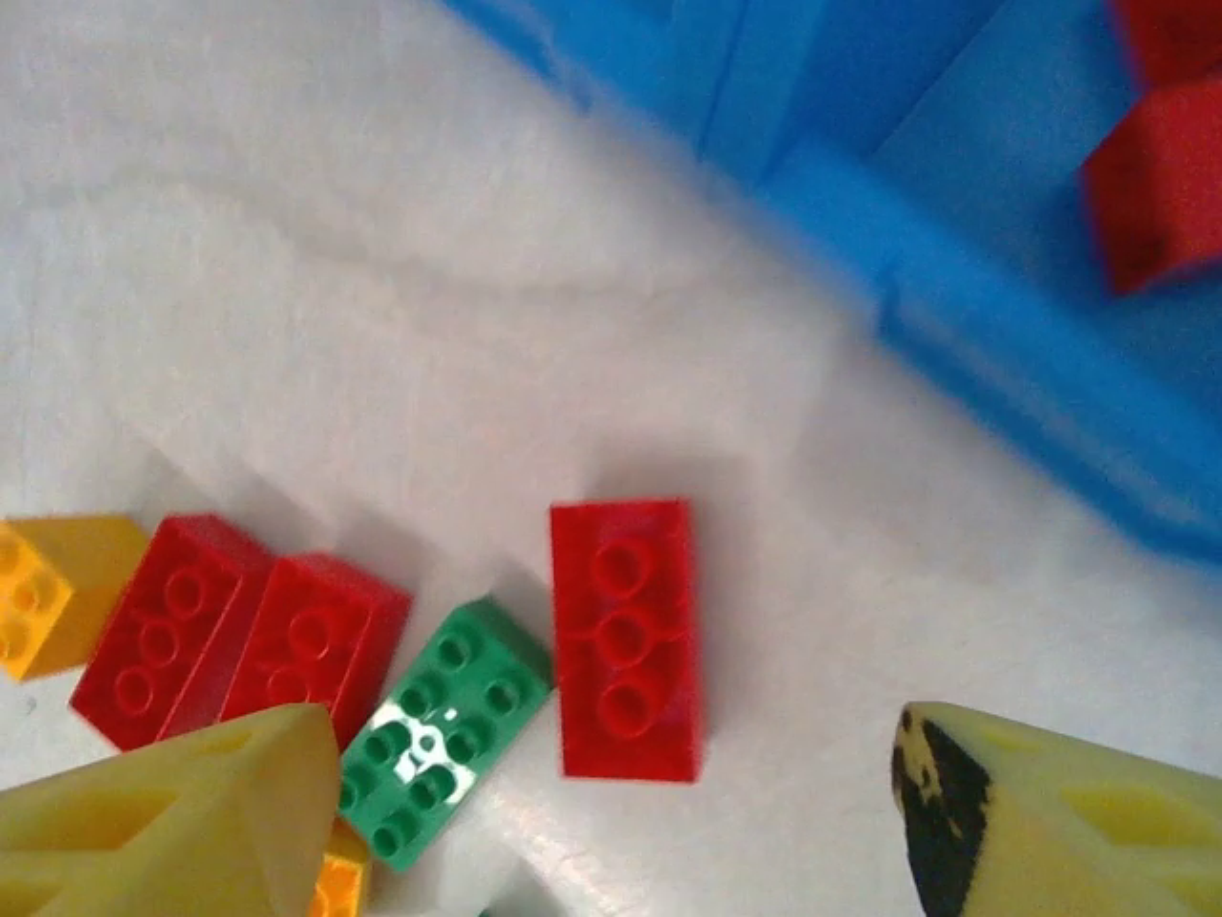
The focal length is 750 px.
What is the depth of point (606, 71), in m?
0.145
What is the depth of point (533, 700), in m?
0.182
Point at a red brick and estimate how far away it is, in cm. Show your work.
Pixel: (627, 639)
Edges: (620, 501), (632, 780)
Span in pixels = sqrt((632 - 620)**2 + (780 - 501)**2) = 279 px
Real span ~ 6.4 cm
Depth = focal length * real span / span in pixels = 750 * 6.4 / 279 = 17.2 cm
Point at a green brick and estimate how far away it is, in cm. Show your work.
Pixel: (445, 726)
Edges: (358, 831), (523, 625)
Span in pixels = sqrt((523 - 358)**2 + (831 - 625)**2) = 264 px
Real span ~ 6.7 cm
Depth = focal length * real span / span in pixels = 750 * 6.7 / 264 = 19.0 cm
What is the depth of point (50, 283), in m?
0.246
